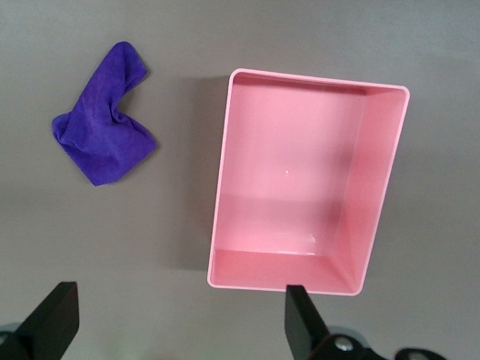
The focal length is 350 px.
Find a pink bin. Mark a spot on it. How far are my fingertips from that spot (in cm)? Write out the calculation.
Where the fingertips would meet: at (185, 291), depth ≈ 16.4 cm
Pink bin: at (310, 143), depth ≈ 57.5 cm
Ahead = object depth − fingertip depth = 57.5 − 16.4 = 41.1 cm
Right of the fingertips ≈ 17.7 cm
Down from the fingertips ≈ -9.3 cm
Straight-line distance = √(ahead² + right² + down²) = √(41.1² + 17.7² + (-9.3)²) = 45.7 cm
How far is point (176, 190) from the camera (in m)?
0.59
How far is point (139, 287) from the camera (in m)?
0.64
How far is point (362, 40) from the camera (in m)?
0.54
